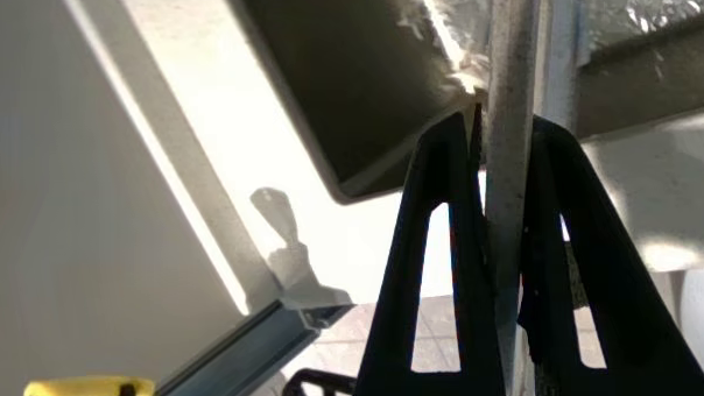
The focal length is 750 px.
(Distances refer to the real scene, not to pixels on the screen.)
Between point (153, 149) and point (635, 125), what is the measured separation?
0.524 metres

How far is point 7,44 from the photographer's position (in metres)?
0.747

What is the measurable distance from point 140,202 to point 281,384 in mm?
267

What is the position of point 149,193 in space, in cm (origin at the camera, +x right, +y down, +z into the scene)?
(-21.2, -0.5, 81.5)

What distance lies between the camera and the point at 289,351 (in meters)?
0.900

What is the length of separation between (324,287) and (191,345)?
160 mm

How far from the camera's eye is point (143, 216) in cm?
80.9

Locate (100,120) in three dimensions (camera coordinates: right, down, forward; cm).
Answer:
(-25.7, -8.0, 79.5)

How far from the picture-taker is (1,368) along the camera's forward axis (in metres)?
0.706

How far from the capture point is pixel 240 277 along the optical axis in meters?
0.825

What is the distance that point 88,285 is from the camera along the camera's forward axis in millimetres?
762

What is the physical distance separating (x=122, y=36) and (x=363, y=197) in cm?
30.8

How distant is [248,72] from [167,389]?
343 mm

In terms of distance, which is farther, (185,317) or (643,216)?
(185,317)

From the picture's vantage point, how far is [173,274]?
81.9 cm

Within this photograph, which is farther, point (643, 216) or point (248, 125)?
point (248, 125)

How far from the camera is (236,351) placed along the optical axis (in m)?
0.859

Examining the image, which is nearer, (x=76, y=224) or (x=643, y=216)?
(x=643, y=216)

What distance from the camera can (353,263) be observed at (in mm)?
727

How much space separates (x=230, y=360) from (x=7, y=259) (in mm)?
257

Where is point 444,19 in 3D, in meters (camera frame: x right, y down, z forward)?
(0.102, -0.197, 0.813)
